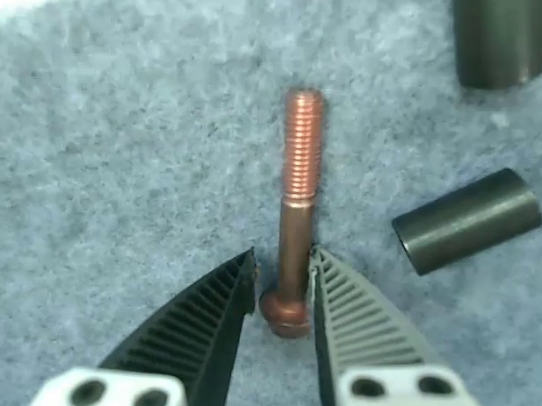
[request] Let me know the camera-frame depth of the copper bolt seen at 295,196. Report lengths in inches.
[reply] Looks like 4.2 in.
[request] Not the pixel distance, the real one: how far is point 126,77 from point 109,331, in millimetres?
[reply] Somewhere around 92 mm.
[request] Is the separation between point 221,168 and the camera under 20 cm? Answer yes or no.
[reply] yes
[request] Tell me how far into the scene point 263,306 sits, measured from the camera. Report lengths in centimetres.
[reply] It's 12.6 cm away.
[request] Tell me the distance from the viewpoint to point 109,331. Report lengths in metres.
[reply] It's about 0.143 m away.
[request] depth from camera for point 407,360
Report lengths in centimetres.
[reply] About 7.8 cm from the camera.
